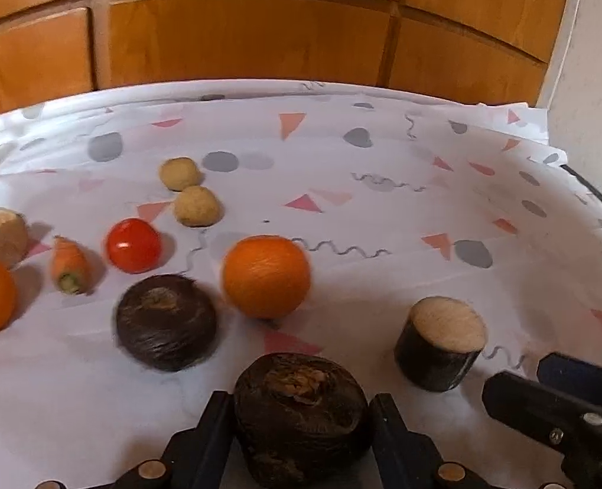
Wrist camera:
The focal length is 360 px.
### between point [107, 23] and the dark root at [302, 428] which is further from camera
The more distant is point [107, 23].

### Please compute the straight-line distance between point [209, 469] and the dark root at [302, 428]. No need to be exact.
Roughly 0.03 m in a straight line.

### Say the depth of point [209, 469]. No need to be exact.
The depth is 0.08 m.

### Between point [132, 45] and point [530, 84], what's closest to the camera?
Going with point [132, 45].

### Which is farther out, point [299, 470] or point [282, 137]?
Point [282, 137] is the more distant one.

